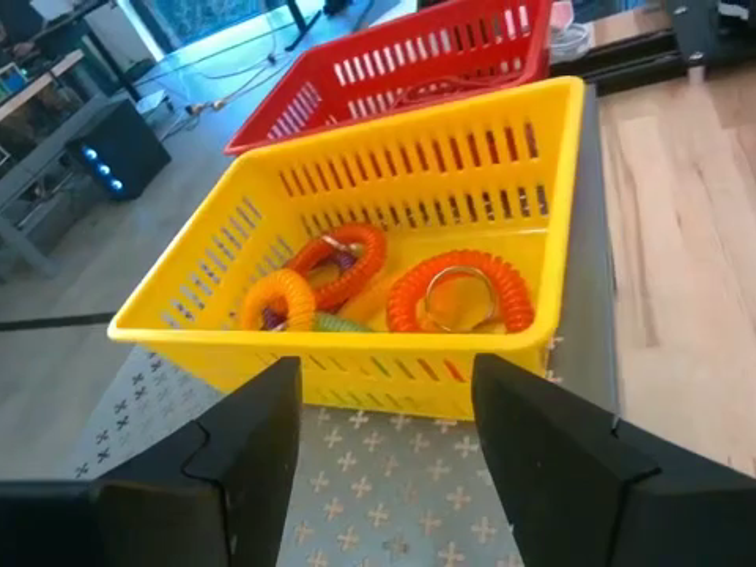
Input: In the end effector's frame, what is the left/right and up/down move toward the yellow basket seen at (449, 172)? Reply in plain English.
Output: The in-plane displacement from the gripper axis to the yellow basket seen at (449, 172) amounts to 3.1 centimeters to the right and 2.9 centimeters up.
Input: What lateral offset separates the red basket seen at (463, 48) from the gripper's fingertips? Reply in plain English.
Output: For the red basket seen at (463, 48): 5.3 centimeters to the right.
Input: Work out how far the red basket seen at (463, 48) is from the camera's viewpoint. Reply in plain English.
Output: Maybe 27.8 centimeters.
